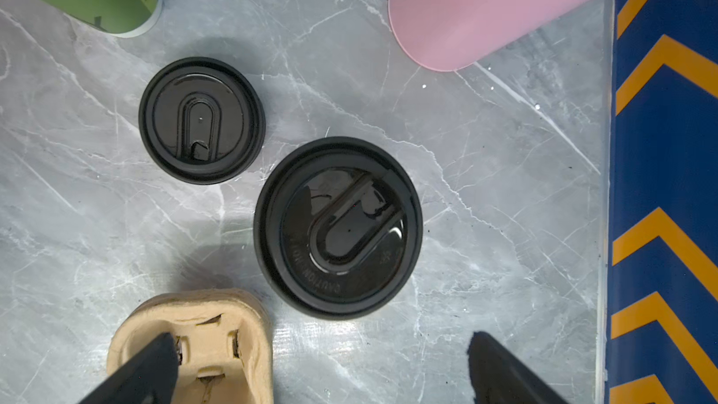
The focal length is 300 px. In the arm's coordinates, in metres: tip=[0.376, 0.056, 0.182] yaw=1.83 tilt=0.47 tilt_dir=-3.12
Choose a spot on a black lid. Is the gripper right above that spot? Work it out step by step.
Black lid: pixel (339, 220)
Going straight down, the gripper lands at: (313, 292)
Error right in the picture ≈ 0.012 m
Error up in the picture ≈ 0.032 m
Picture right, in the arm's axes = (cos(yaw), sin(yaw)) = (cos(1.83), sin(1.83)) = (-0.256, 0.967)
Picture up, in the arm's axes = (-sin(yaw), cos(yaw)) = (-0.967, -0.256)
Move = error right × picture right + error up × picture up = 0.012 × (-0.256, 0.967) + 0.032 × (-0.967, -0.256) = (-0.034, 0.003) m
Target = tip + move = (0.376, 0.056) + (-0.034, 0.003) = (0.342, 0.059) m
Distance to move = √((-0.034)² + 0.003²) = 0.034 m
Lined up (within 0.02 m)? 0.034 ≥ 0.02, so no
